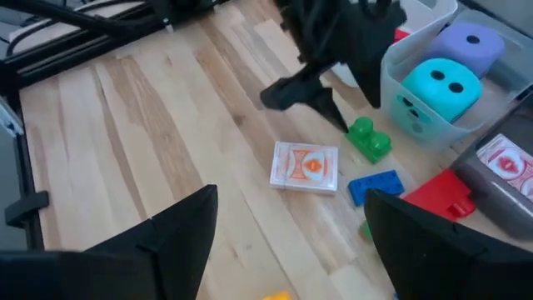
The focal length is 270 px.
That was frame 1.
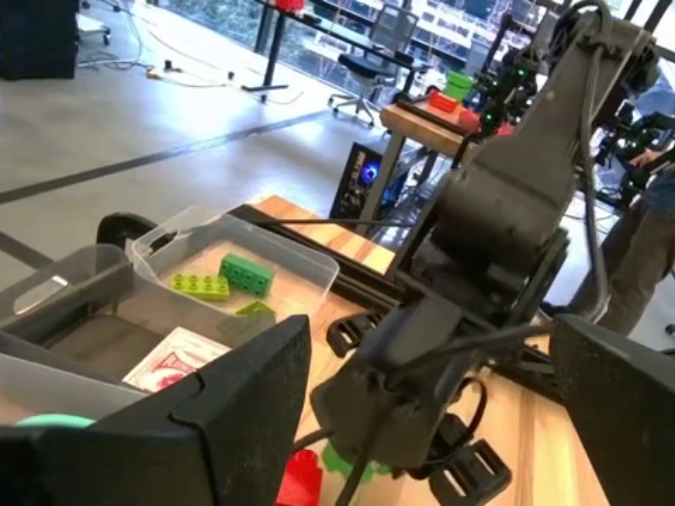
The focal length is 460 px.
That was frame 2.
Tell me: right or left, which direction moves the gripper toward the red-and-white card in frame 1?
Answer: right
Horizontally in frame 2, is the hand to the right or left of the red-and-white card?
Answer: right
